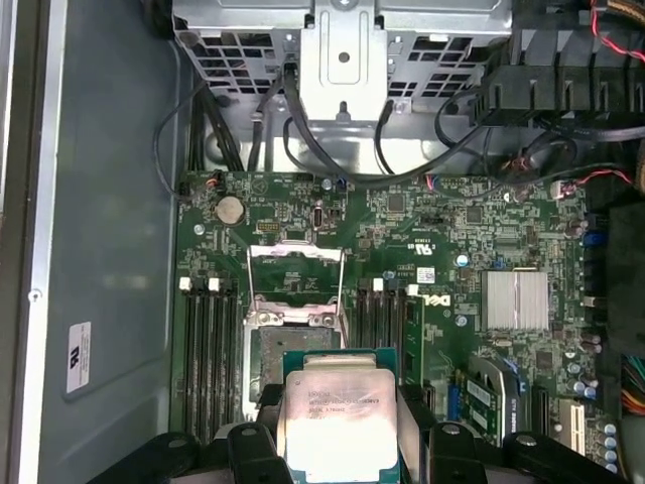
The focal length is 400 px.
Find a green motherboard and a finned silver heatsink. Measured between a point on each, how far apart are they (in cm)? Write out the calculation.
Green motherboard: pixel (410, 281), depth ≈ 29.4 cm
Finned silver heatsink: pixel (516, 296), depth ≈ 28.3 cm
Offset across the image ≈ 7.4 cm
Depth offset = 29.4 - 28.3 = 1.1 cm
Straight-line distance = √(offset across the image² + depth offset²) = √(7.4² + 1.1²) = 7.5 cm
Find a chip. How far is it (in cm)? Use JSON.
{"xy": [474, 212], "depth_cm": 29.7}
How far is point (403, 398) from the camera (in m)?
0.142
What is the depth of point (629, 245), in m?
0.251
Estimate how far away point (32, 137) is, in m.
0.150
